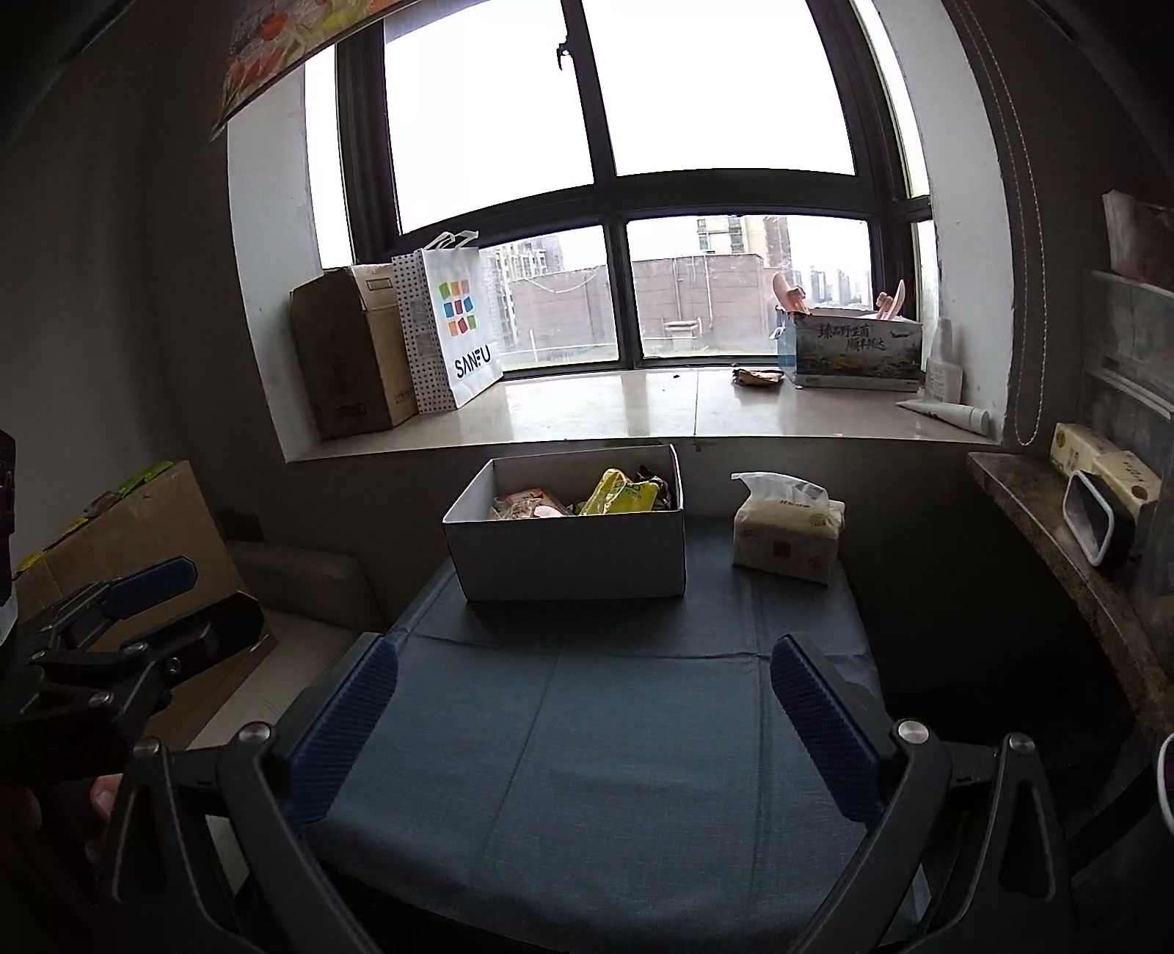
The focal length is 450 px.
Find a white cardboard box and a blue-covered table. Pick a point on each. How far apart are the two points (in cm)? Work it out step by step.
White cardboard box: at (570, 554), depth ≈ 53.1 cm
Blue-covered table: at (587, 771), depth ≈ 34.5 cm
Gap in the image plane ≈ 17.5 cm
Depth gap = 53.1 - 34.5 = 18.6 cm
Total distance = sqrt(gap in the image plane^2 + depth gap^2) = sqrt(17.5^2 + 18.6^2) = 25.5 cm
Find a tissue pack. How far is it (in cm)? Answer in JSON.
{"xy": [787, 528], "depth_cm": 50.4}
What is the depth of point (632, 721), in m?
0.39
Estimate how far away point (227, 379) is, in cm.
84.9
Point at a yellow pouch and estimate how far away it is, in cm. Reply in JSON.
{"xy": [619, 492], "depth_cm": 58.5}
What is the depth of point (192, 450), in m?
1.03
